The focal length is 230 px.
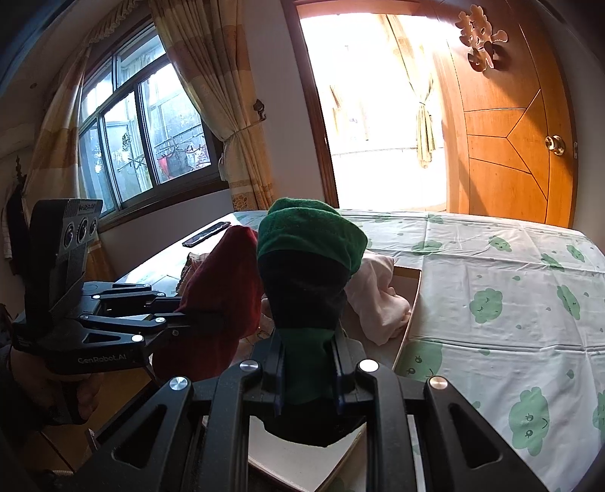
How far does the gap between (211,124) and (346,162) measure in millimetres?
1655

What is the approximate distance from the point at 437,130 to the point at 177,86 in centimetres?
246.2

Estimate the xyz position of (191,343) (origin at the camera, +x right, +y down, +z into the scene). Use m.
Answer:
(-0.083, 0.061, 0.147)

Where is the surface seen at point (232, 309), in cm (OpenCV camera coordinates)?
(-5.3, 3.6, 16.2)

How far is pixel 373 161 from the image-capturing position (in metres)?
2.254

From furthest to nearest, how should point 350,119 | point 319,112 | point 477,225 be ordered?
1. point 350,119
2. point 319,112
3. point 477,225

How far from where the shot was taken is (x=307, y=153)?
106.6 cm

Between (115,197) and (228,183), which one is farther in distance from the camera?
(115,197)

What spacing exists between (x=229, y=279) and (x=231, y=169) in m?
1.025

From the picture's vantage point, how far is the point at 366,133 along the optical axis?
7.064 ft

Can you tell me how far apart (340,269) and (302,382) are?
0.173 ft

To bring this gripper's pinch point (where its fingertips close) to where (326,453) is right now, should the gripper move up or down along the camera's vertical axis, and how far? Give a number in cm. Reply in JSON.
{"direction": "down", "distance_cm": 10.0}

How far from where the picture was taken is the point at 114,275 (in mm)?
1529

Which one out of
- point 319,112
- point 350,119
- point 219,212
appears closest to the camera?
point 319,112

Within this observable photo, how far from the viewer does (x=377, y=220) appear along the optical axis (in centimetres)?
48.5

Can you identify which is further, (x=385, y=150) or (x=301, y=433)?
(x=385, y=150)

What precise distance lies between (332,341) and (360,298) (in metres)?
0.113

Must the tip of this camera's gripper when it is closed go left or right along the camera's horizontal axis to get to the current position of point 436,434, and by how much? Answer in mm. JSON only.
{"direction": "right", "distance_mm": 37}

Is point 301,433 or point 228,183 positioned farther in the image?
point 228,183

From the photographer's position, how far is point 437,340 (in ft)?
0.613

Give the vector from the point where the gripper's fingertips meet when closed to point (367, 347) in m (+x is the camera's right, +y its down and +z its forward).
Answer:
(0.058, 0.045, 0.072)

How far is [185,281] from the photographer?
0.279 m

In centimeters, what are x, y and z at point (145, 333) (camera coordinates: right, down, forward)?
(-9.9, 4.6, 11.4)

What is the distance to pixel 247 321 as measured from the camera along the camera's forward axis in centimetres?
17.0

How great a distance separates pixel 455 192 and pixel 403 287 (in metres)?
1.216

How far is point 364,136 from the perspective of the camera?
7.116 feet

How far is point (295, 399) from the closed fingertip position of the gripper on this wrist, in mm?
51
